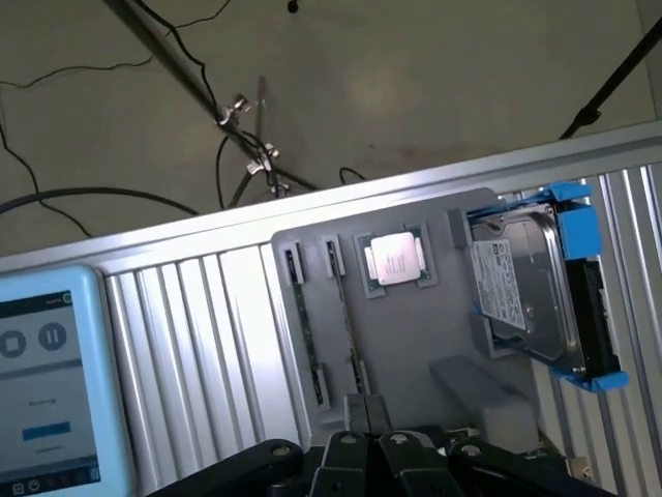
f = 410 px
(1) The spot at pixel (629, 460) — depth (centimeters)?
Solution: I'd estimate 37.4 centimeters.
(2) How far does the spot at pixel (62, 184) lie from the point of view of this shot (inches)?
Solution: The spot at pixel (62, 184) sits about 47.6 inches away.
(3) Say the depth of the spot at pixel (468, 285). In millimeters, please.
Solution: 365 millimeters or so.
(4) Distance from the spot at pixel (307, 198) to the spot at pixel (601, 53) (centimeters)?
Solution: Estimated: 133.6 centimeters.
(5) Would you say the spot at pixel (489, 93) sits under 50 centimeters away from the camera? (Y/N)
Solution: N.
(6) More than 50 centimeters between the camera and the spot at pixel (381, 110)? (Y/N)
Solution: Y.
